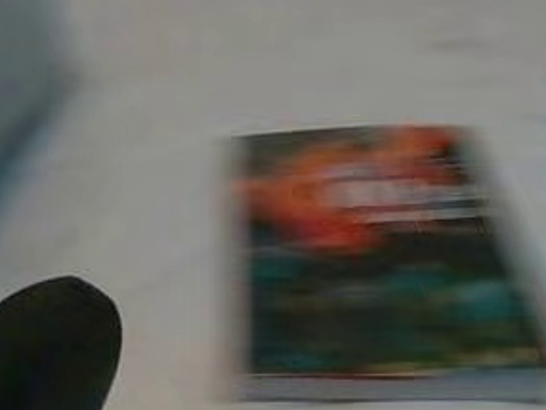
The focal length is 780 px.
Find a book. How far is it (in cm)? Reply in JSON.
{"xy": [388, 285], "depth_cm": 36.6}
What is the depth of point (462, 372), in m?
0.323
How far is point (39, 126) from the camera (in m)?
0.506
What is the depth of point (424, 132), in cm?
47.5
